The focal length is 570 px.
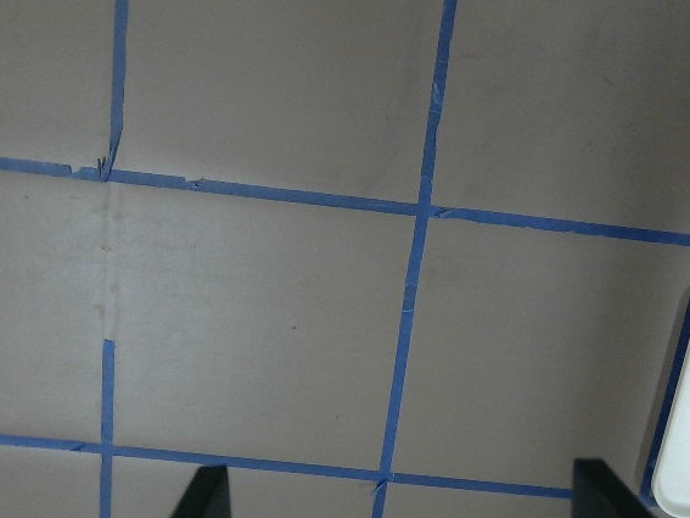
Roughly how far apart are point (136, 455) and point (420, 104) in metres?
0.385

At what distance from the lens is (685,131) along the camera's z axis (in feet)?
1.455

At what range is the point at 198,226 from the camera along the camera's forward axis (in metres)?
0.460

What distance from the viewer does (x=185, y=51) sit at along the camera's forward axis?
43.4cm

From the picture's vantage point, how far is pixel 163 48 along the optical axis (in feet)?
1.422

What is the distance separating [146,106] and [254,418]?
0.272m

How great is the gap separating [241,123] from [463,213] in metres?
0.189

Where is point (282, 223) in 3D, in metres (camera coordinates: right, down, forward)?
(-0.050, -0.028, 0.459)

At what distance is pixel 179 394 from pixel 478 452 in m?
0.268

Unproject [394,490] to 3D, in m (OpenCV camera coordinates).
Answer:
(0.045, 0.209, 0.507)

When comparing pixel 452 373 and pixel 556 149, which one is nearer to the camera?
pixel 556 149

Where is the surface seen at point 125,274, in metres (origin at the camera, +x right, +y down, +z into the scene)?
(-0.180, 0.013, 0.468)

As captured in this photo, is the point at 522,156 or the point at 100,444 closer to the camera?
the point at 522,156

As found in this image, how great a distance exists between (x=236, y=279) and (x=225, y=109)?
13.5 cm

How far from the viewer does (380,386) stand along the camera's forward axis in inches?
19.17

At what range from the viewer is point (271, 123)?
444 millimetres

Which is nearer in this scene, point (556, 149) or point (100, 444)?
point (556, 149)

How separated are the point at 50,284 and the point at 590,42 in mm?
470

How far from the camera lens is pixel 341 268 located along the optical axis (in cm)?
46.7

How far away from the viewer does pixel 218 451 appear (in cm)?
50.0

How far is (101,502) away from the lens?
1.673ft
